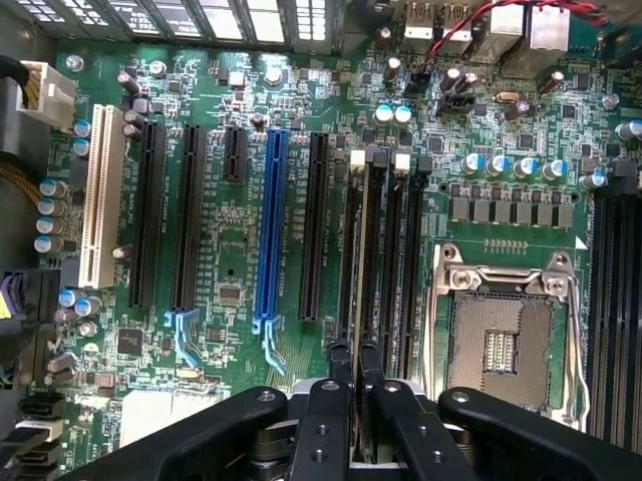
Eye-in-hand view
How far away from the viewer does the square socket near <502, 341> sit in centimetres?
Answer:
19.2 cm
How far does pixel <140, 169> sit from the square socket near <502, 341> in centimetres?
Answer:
19.2 cm
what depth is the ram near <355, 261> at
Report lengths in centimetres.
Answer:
19.2 cm
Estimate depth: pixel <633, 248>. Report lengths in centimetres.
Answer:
19.3 cm
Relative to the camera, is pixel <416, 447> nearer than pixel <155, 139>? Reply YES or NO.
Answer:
YES
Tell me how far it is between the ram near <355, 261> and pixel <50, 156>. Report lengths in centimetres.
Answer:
16.0 cm
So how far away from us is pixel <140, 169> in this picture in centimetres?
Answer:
18.6 cm
